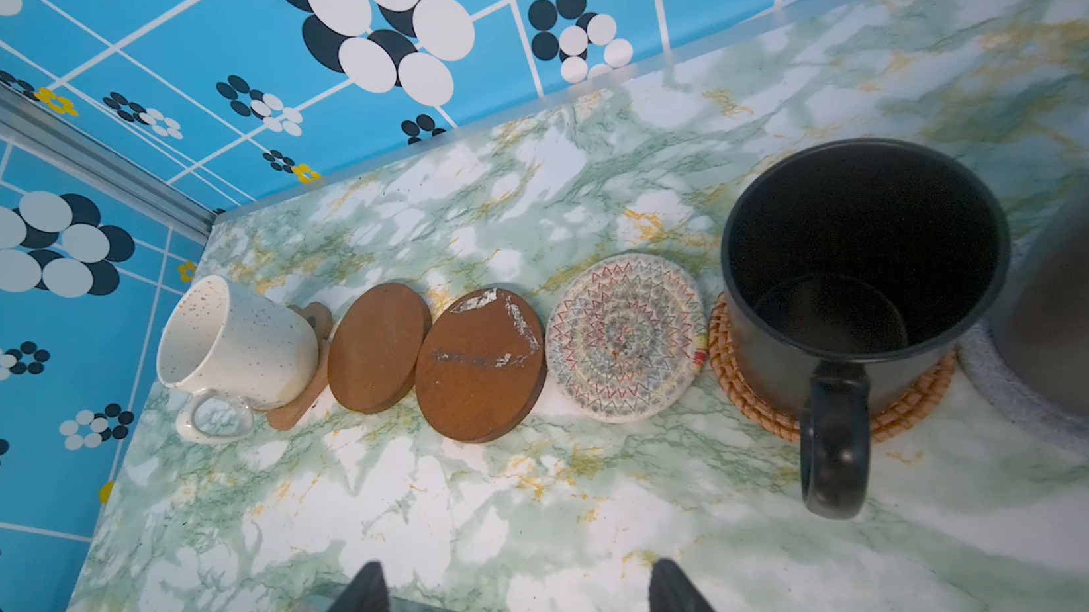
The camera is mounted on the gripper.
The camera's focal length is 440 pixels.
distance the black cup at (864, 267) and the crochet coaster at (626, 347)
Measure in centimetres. 12.4 centimetres
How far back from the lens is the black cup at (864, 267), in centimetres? 21.7 centimetres
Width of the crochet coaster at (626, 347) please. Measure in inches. 3.9 inches
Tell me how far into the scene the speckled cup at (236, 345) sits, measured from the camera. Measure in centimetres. 34.1 centimetres
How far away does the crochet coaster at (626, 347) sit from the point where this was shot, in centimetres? 27.9 centimetres
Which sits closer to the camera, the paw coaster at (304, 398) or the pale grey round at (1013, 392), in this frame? the pale grey round
